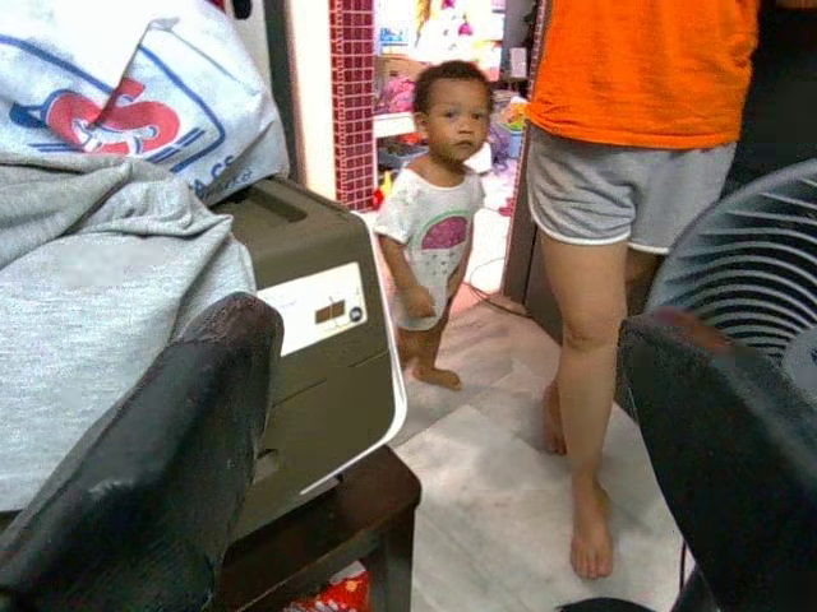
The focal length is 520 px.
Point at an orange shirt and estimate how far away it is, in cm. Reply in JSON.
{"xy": [640, 73], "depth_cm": 76.9}
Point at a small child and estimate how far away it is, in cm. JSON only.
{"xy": [424, 226], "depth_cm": 102.0}
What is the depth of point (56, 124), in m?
0.358
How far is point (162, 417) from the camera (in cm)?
6.2
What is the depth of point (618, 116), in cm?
79.6
